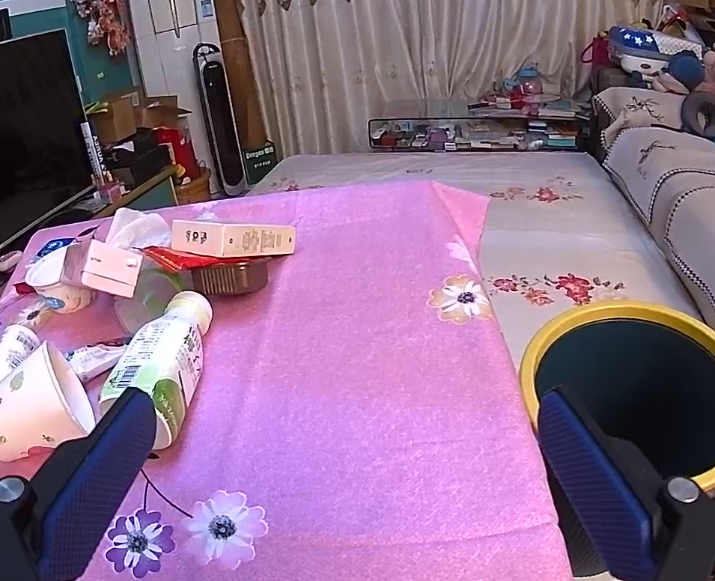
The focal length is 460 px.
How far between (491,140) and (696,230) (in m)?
1.515

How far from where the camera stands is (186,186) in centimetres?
237.5

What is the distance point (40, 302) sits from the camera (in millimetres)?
474

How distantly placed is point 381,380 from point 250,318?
14.3cm

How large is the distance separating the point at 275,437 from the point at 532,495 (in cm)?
16.9

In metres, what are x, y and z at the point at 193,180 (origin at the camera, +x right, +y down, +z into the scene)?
(-0.926, -0.617, 2.434)

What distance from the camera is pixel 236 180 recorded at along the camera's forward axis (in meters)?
2.651

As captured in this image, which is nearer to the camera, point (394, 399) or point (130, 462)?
point (130, 462)

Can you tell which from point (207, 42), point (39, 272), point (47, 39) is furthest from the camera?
point (207, 42)

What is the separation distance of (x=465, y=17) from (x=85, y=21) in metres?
2.250

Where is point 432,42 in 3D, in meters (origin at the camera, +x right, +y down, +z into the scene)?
(0.478, -1.542, 2.555)

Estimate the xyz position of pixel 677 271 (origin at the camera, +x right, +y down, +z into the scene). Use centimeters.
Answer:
(99.3, -4.4, 117.9)

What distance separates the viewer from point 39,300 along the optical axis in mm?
478

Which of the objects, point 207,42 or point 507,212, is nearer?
point 507,212

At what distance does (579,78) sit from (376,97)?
4.341ft

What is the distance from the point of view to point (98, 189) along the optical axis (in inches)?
76.00

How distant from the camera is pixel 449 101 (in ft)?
8.925

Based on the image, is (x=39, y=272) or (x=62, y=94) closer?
(x=39, y=272)

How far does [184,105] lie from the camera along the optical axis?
2.442 m

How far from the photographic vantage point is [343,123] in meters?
2.900

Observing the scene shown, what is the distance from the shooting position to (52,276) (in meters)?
0.458

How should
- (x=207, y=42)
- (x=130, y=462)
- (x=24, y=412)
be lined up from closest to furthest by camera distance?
(x=130, y=462) → (x=24, y=412) → (x=207, y=42)

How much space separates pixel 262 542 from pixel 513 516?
0.141 metres
